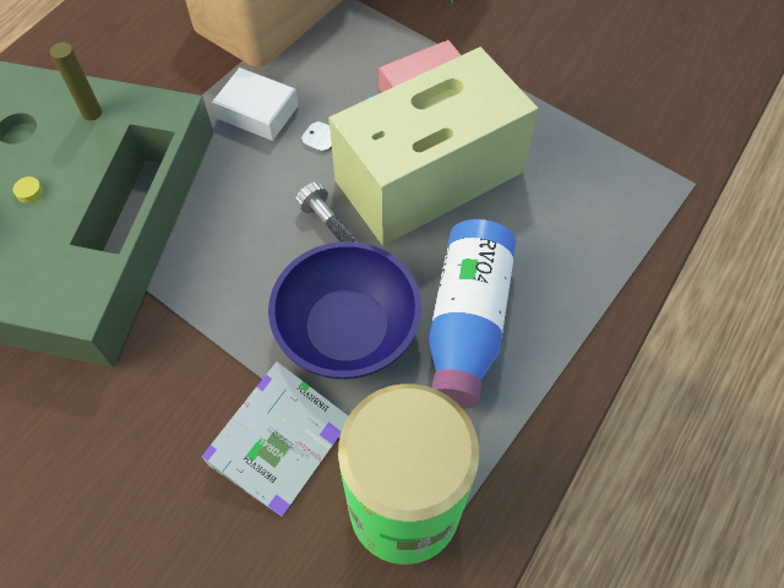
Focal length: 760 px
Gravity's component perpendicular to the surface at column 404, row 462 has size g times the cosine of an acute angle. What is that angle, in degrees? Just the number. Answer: 0
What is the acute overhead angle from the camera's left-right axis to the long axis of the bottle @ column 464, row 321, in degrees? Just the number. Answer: 78
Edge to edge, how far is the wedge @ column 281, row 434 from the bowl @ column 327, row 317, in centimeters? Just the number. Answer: 0.7
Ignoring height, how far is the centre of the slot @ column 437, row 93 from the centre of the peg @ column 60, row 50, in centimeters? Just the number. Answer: 25.0
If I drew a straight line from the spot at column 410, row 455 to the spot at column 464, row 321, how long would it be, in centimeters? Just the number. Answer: 13.7
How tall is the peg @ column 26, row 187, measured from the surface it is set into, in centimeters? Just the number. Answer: 0.6
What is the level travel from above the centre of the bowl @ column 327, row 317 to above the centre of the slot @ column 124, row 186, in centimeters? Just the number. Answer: 17.6
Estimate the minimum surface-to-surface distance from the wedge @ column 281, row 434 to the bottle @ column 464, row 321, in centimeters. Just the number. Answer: 5.4
